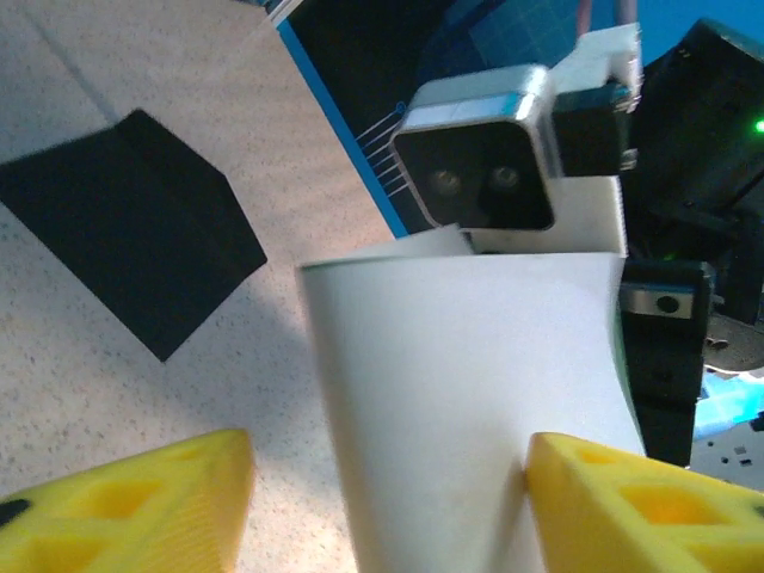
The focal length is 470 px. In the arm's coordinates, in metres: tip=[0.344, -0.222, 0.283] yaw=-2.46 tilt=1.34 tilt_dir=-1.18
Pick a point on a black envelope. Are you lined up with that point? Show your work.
Black envelope: pixel (125, 203)
Where the gripper would land if it went straight down: (388, 456)
Gap right in the picture ≈ -0.026 m
Gap up in the picture ≈ 0.265 m
Picture right, in the arm's axes = (cos(yaw), sin(yaw)) = (cos(-2.46), sin(-2.46)) = (-0.777, -0.630)
Picture up, in the arm's axes = (-sin(yaw), cos(yaw)) = (0.630, -0.777)
Move = gap right * picture right + gap up * picture up = -0.026 * (-0.777, -0.630) + 0.265 * (0.630, -0.777) = (0.187, -0.190) m
Target = tip + move = (0.344, -0.222) + (0.187, -0.190) = (0.531, -0.412) m
Length of the move = sqrt(0.187^2 + (-0.190)^2) = 0.267 m
Lined up (within 0.02 m)? 0.267 >= 0.02, so no
